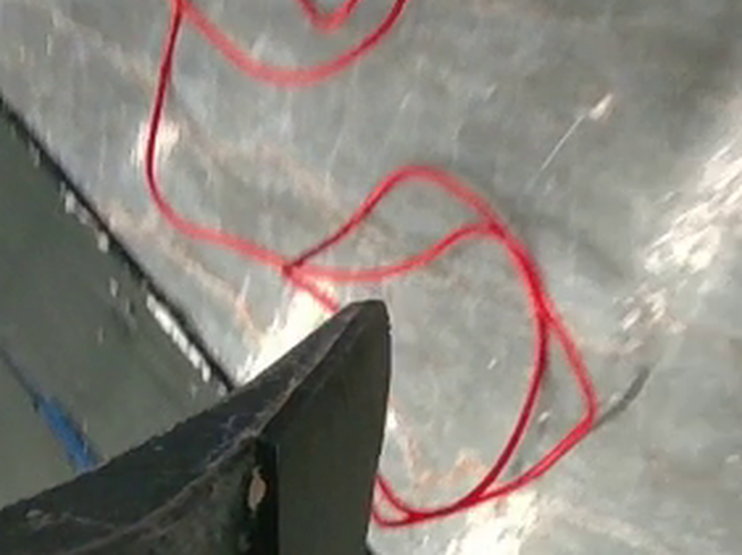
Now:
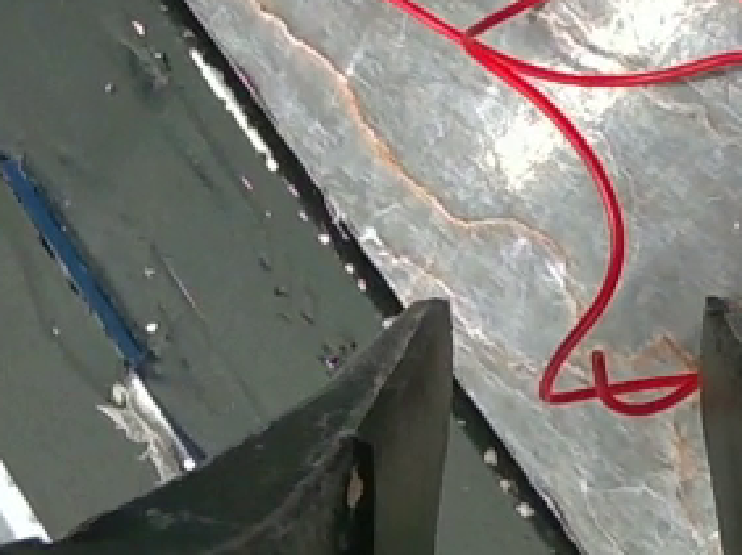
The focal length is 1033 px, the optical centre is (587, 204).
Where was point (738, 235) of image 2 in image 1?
[495, 370]
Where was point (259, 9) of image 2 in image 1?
[184, 260]
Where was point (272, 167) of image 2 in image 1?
[206, 375]
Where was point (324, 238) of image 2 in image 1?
hidden
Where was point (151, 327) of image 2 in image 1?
hidden
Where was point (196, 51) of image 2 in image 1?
[150, 298]
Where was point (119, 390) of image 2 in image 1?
out of view
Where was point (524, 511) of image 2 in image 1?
out of view
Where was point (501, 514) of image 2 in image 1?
out of view
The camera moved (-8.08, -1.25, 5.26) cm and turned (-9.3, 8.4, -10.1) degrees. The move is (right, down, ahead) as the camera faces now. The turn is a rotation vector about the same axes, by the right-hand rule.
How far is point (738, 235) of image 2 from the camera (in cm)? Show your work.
Same point in image 1: (495, 370)
Lens distortion: small
Without the rotation = (495, 370) rotated by (9.3, -8.4, 10.1) degrees = (328, 171)
Shift in x = 328 - 738 = -410 px
Pixels from centre = 328 - 587 = -259 px
Depth = (focal length * move right - pixels from centre * move ahead) / shift = (1033 * (-8.08) - (-259) * 5.26) / (-410) = (-8346.64 - (-1362.34)) / (-410) = -6984.3 / (-410) = 17.0 cm
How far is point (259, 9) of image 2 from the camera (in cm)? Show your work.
Same point in image 1: (184, 260)
Lens distortion: small
Without the rotation = (184, 260) rotated by (9.3, -8.4, 10.1) degrees = (4, -2)
Shift in x = 4 - 259 = -255 px
Pixels from centre = 4 - 587 = -583 px
Depth = (focal length * move right - pixels from centre * move ahead) / shift = (1033 * (-8.08) - (-583) * 5.26) / (-255) = (-8346.64 - (-3066.58)) / (-255) = -5280.06 / (-255) = 20.7 cm
